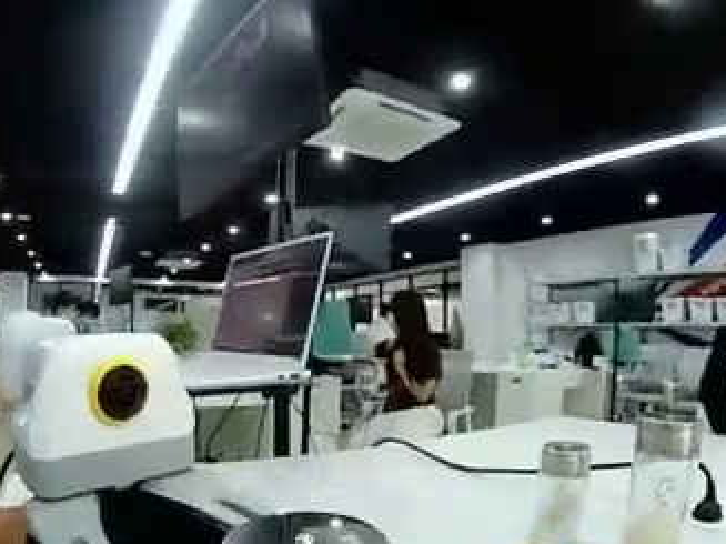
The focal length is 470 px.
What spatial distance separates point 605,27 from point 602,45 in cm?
19.4

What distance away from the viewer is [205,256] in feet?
16.388

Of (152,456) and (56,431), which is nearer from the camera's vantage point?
(56,431)

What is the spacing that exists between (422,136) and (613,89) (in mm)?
1571

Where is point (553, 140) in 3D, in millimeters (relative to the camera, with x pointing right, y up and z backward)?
(1733, 1235, -3918)

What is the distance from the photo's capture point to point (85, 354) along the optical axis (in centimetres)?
14.8

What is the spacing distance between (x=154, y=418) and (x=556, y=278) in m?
5.781

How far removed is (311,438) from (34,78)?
307.3cm

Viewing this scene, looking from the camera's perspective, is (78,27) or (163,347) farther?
(78,27)

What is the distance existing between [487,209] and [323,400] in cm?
407.3

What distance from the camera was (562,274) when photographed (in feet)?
17.666

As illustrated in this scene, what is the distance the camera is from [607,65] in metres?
2.767

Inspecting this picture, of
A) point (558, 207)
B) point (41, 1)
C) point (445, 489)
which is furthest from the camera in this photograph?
point (558, 207)

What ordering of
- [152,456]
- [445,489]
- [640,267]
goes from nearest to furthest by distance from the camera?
[152,456]
[445,489]
[640,267]

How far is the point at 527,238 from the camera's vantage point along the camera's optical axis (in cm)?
592.0

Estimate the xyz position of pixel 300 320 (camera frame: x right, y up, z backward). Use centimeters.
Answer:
(-10.3, -8.0, -76.9)

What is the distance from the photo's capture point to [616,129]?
358.2 cm

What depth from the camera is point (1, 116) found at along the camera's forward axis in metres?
2.868

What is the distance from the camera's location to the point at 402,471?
58.5cm

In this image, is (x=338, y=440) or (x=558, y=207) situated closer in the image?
(x=338, y=440)

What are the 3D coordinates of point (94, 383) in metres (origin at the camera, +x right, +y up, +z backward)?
(-0.097, -0.038, -0.147)

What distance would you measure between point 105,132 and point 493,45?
3122 mm

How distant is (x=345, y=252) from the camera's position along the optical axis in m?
2.149
